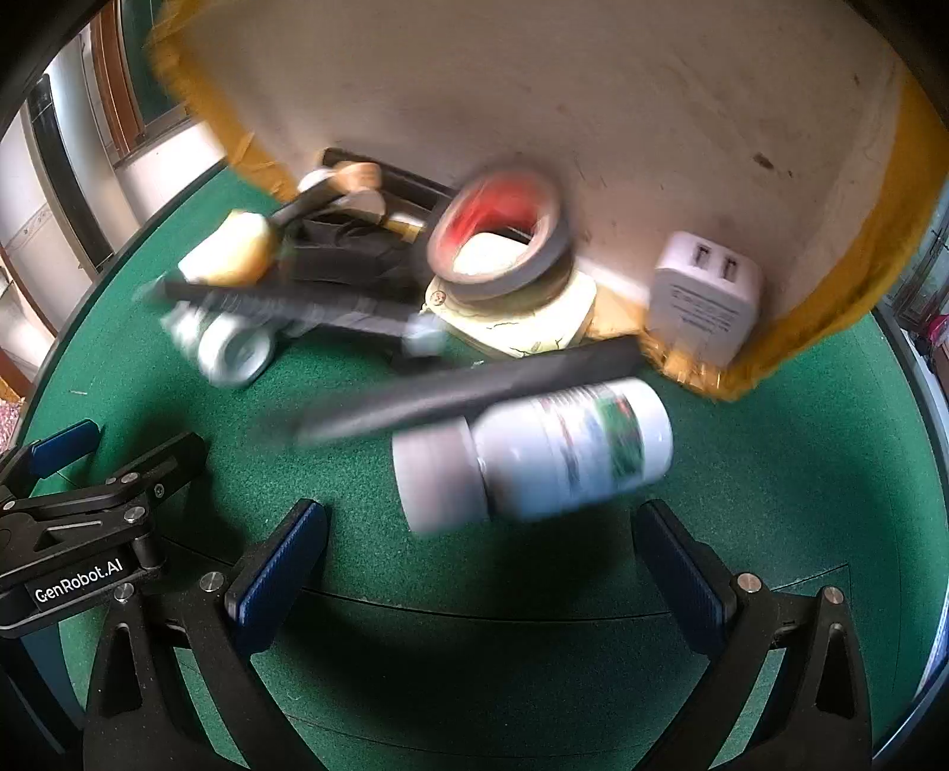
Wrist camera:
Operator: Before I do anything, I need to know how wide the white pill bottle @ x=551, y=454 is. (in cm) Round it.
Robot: 3 cm
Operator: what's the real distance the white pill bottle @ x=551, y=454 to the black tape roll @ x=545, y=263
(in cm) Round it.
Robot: 6 cm
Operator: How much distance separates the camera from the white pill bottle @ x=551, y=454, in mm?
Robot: 86 mm
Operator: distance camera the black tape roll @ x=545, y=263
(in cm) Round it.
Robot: 11 cm
